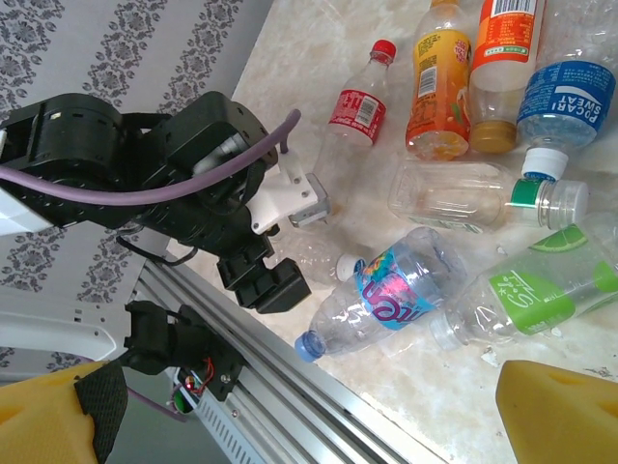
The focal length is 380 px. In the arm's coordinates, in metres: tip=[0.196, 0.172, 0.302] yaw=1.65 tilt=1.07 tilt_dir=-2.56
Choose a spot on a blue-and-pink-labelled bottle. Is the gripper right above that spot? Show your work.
Blue-and-pink-labelled bottle: at (410, 290)
Going straight down, the gripper lands at: (554, 397)
Offset right in the image ≈ -0.078 m
Offset up in the image ≈ 0.085 m
Image right, in the arm's axes = (cos(yaw), sin(yaw)) = (cos(1.65), sin(1.65)) = (-0.079, 0.997)
Image up, in the arm's axes = (-sin(yaw), cos(yaw)) = (-0.997, -0.079)
Move = offset right · image right + offset up · image up = -0.078 · (-0.079, 0.997) + 0.085 · (-0.997, -0.079) = (-0.079, -0.084) m
Target = tip + move = (0.196, 0.172) + (-0.079, -0.084) = (0.117, 0.088) m
Length of the move = √((-0.079)² + (-0.084)²) = 0.115 m
Lined up (within 0.02 m)? 0.115 ≥ 0.02, so no
